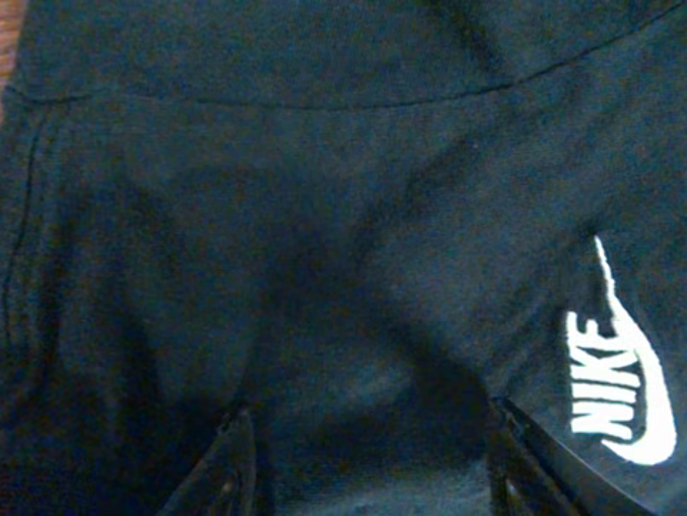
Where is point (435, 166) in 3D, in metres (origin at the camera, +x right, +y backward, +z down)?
(0.018, -0.091, -0.018)

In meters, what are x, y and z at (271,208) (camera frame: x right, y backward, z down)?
(-0.014, -0.093, -0.010)

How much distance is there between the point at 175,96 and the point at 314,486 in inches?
3.28

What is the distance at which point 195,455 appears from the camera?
7.1 cm

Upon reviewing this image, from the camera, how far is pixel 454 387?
0.311ft

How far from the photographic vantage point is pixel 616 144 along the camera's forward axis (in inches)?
3.54

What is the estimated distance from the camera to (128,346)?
0.10m

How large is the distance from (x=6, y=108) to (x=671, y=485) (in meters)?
0.16

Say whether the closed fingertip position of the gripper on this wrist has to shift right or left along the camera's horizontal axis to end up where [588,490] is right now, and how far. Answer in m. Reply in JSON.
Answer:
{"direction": "right", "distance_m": 0.027}

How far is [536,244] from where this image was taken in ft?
0.30

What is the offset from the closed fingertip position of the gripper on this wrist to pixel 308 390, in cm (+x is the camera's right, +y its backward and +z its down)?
(-1.2, -0.1, -0.7)

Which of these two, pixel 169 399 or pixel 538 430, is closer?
pixel 538 430

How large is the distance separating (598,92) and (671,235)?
0.03m

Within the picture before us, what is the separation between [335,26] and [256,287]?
5.3cm

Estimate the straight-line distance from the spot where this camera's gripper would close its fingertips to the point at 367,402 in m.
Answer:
0.004

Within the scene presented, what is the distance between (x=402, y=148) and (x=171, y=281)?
5.3 centimetres

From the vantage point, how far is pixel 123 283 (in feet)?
0.31

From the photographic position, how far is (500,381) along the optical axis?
0.312 feet

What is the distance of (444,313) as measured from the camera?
0.09 metres

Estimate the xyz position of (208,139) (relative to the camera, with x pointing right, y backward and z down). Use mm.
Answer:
(-26, -92, -23)

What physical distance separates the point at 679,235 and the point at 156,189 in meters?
0.11

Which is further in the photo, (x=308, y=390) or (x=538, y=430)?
(x=308, y=390)

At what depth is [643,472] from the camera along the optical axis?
3.80 inches
